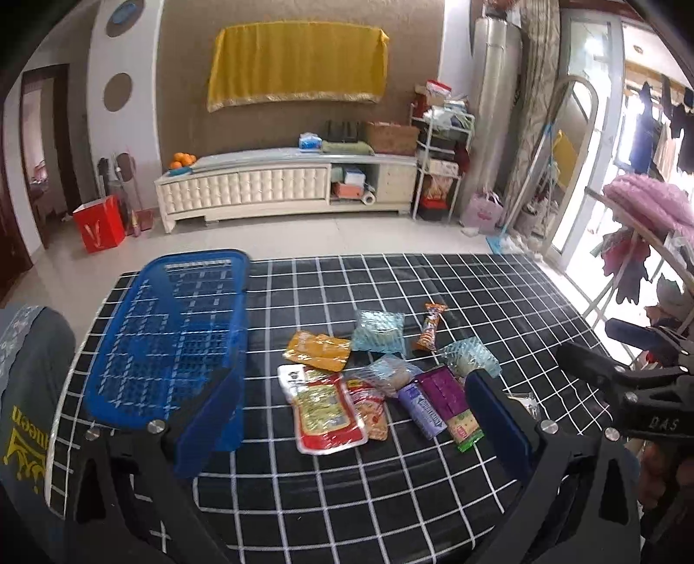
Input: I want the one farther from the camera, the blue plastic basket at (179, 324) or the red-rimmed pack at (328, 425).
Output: The blue plastic basket.
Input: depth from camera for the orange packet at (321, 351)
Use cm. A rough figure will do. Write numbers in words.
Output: Thirty-eight centimetres.
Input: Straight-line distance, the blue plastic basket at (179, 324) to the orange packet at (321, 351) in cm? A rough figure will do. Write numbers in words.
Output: Twenty-five centimetres.
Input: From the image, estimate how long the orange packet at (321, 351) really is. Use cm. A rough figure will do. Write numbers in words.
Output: Nine centimetres.
